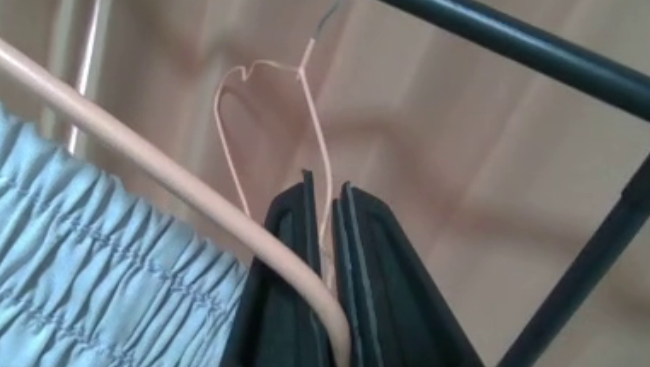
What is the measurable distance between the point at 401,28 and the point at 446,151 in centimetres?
13.1

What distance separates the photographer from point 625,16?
49.1cm

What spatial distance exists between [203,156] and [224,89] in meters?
0.09

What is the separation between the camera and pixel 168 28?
60.7 cm

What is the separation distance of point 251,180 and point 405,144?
19.1cm

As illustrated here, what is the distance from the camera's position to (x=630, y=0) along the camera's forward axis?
1.594 ft

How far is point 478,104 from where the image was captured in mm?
557

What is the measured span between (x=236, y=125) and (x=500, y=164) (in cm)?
29.3

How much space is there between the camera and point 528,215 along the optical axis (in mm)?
585

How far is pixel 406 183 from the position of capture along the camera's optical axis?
2.026ft

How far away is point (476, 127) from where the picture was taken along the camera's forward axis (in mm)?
565

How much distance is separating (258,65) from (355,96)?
11.0 cm

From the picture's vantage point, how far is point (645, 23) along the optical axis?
490 mm

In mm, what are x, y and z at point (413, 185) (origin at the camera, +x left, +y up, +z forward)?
(-96, -3, 615)

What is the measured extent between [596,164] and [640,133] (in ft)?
0.15

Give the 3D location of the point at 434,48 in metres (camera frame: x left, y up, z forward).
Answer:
(-0.105, 0.130, 0.559)

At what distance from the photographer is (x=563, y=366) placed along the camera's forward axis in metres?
0.65

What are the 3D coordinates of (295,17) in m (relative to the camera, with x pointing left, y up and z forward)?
(0.030, 0.167, 0.576)
